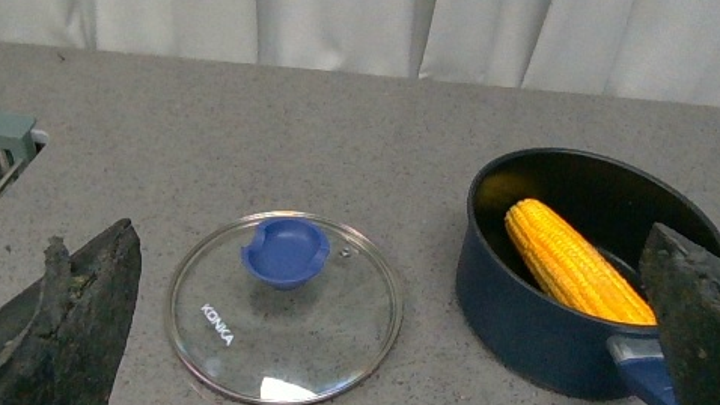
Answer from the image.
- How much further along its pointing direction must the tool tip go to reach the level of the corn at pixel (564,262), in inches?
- Approx. 9.0 in.
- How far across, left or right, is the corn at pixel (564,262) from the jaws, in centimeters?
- Right by 14.9 cm.
